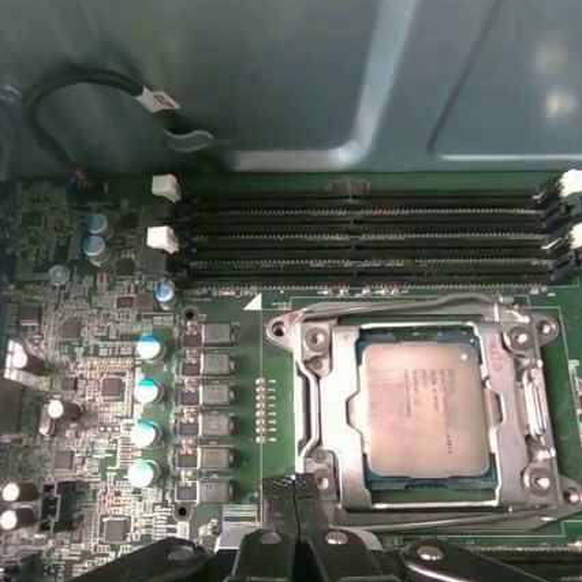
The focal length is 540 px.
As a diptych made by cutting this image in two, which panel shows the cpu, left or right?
Right
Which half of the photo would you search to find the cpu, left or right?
Right
